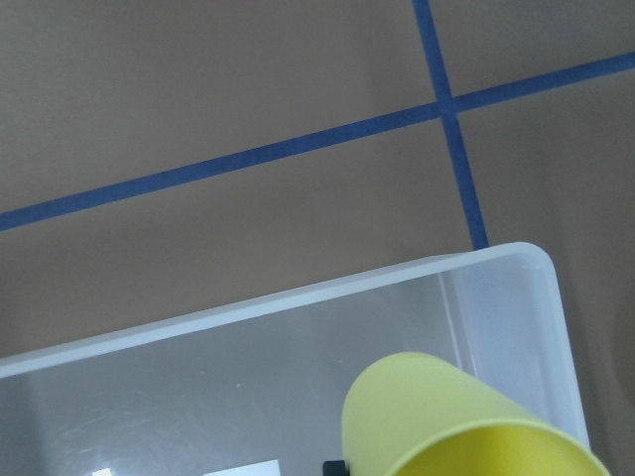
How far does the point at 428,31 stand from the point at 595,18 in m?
0.11

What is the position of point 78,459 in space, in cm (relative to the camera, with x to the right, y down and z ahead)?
(-14.3, 13.1, 27.4)

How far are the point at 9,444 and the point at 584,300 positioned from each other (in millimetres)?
360

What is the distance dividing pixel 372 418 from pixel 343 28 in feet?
0.74

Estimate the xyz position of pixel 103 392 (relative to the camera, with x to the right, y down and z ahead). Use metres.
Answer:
(-0.127, 0.090, 0.274)

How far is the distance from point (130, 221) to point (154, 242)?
19 mm

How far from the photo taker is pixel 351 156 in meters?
0.28

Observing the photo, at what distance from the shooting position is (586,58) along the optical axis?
11.26 inches

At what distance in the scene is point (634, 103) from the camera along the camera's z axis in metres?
0.29

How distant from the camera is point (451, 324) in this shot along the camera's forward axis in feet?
0.92

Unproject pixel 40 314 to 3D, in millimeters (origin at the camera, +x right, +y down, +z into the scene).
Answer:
(-166, 44, 275)

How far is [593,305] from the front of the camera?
0.943 feet

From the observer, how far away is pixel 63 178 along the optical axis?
0.28m

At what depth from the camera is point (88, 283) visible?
0.28 metres

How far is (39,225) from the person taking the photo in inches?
10.84

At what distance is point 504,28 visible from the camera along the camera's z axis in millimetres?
284

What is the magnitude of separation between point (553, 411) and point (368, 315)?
108 millimetres

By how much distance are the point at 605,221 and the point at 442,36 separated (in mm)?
154
